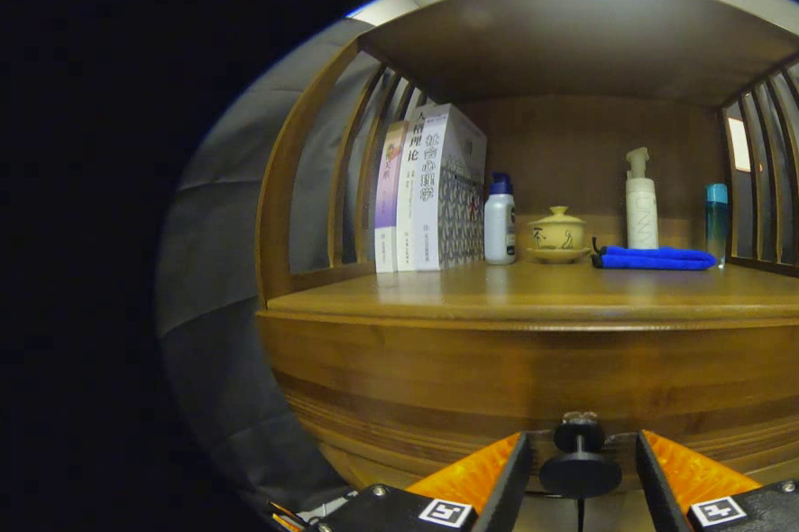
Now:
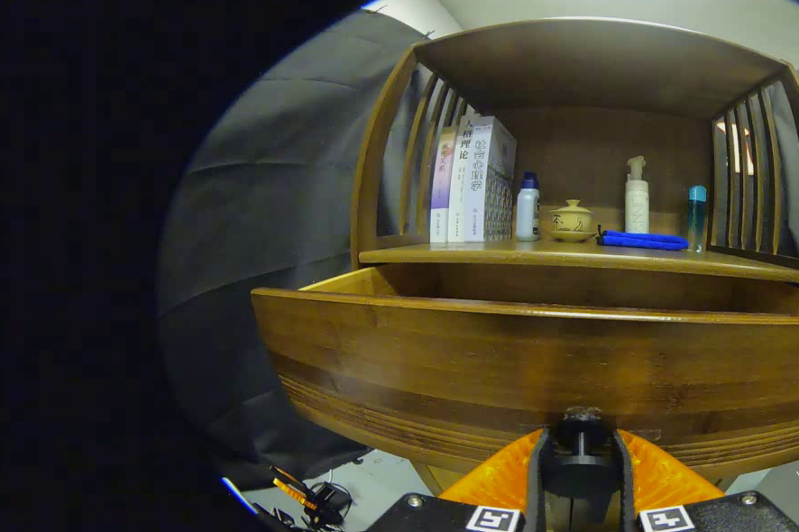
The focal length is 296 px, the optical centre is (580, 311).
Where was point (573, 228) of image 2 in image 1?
[560, 245]
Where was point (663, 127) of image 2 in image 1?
[665, 115]
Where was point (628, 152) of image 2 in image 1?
[625, 145]
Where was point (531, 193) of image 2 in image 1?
[503, 200]
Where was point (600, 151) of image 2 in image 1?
[590, 144]
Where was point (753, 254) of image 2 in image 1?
[795, 271]
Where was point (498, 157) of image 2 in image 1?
[458, 155]
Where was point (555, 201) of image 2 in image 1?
[536, 209]
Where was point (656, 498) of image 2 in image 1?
on the gripper
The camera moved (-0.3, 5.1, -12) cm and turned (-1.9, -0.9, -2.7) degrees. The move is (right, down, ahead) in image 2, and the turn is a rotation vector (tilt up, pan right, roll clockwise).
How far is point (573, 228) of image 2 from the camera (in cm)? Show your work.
Match in image 1: (560, 245)
Lens distortion: too large to triangulate
Depth ≈ 46.7 cm
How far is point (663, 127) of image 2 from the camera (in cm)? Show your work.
Match in image 1: (665, 115)
Lens distortion: too large to triangulate
Depth ≈ 50.6 cm
